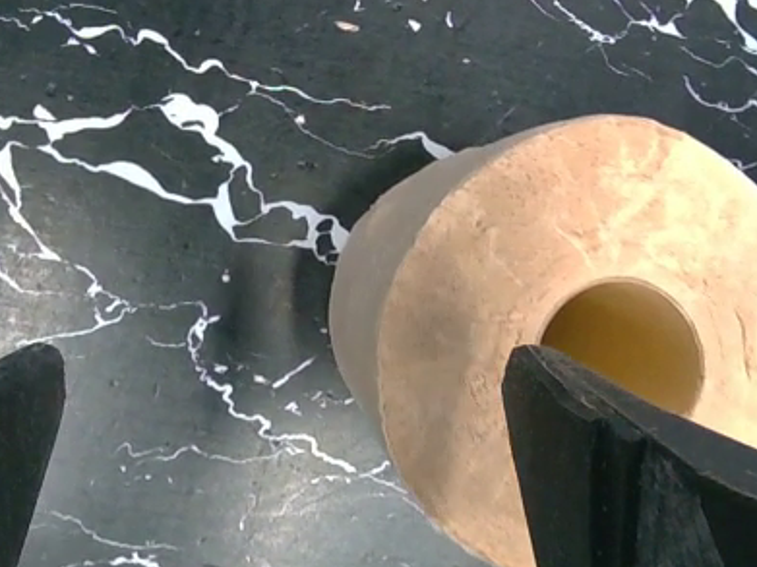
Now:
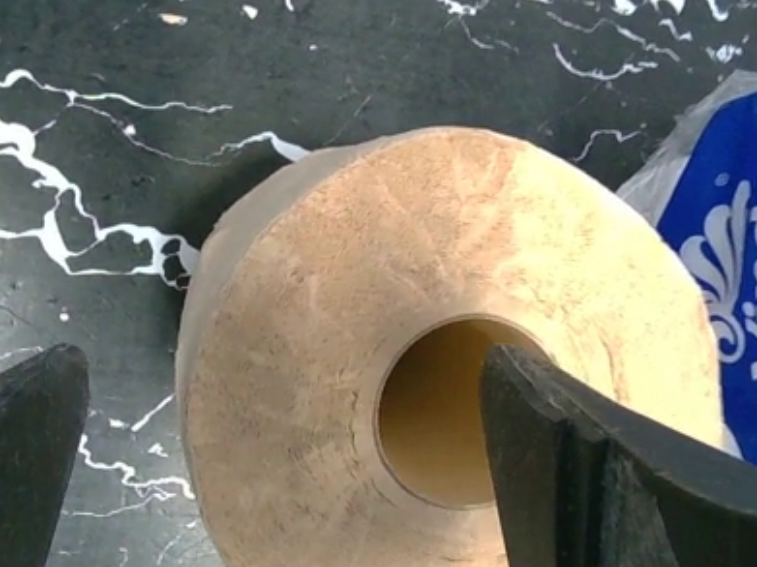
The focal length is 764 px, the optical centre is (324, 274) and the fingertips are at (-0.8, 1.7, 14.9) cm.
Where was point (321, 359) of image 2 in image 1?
[493, 300]
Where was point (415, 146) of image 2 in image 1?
[588, 128]
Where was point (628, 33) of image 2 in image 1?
[755, 71]
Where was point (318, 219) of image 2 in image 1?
[503, 180]
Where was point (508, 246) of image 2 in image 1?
[660, 221]
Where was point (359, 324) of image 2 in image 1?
[528, 273]
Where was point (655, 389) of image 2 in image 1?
out of view
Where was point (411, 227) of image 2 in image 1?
[579, 196]
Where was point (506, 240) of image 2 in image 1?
[659, 216]
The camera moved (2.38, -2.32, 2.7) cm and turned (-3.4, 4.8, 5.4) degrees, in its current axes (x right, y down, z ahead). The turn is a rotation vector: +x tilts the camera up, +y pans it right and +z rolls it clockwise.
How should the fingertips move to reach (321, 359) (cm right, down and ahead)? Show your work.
In image 1: (493, 300)
Lens distortion: small
Without the rotation = (493, 300) rotated by (3.4, -4.8, -5.4) degrees = (427, 242)
Disparity in y = 242 - 359 = -117 px
Pixels from centre = 242 - 274 = -32 px
Depth = (focal length * move down - pixels from centre * move ahead) / disparity = (764 * (-2.32) - (-32) * 2.7) / (-117) = (-1772.48 - (-86.4)) / (-117) = -1686.08 / (-117) = 14.4 cm
Right of the camera = (x - centre x) * depth / focal length = (321 - 324) * 14.4 / 764 = -0.1 cm
Down from the camera = (y - centre y) * depth / focal length = (359 - 274) * 14.4 / 764 = 1.6 cm
Offset = (right, down, depth) - fingertips = (-0.1, 1.6, 14.4) - (-0.8, 1.7, 14.9) = (0.7, -0.1, -0.5) cm
Is that point where the fingertips would close? yes
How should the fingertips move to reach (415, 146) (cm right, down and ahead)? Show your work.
In image 1: (588, 128)
Lens distortion: small
Without the rotation = (588, 128) rotated by (3.4, -4.8, -5.4) degrees = (505, 63)
Disparity in x = 505 - 415 = 90 px
Pixels from centre = 505 - 324 = 181 px
Depth = (focal length * move right - pixels from centre * move ahead) / disparity = (764 * 2.38 - 181 * 2.7) / 90 = (1818.32 - 488.7) / 90 = 1329.62 / 90 = 14.8 cm
Right of the camera = (x - centre x) * depth / focal length = (415 - 324) * 14.8 / 764 = 1.8 cm
Down from the camera = (y - centre y) * depth / focal length = (146 - 274) * 14.8 / 764 = -2.5 cm
Offset = (right, down, depth) - fingertips = (1.8, -2.5, 14.8) - (-0.8, 1.7, 14.9) = (2.6, -4.2, -0.1) cm
Is that point where the fingertips would close? no
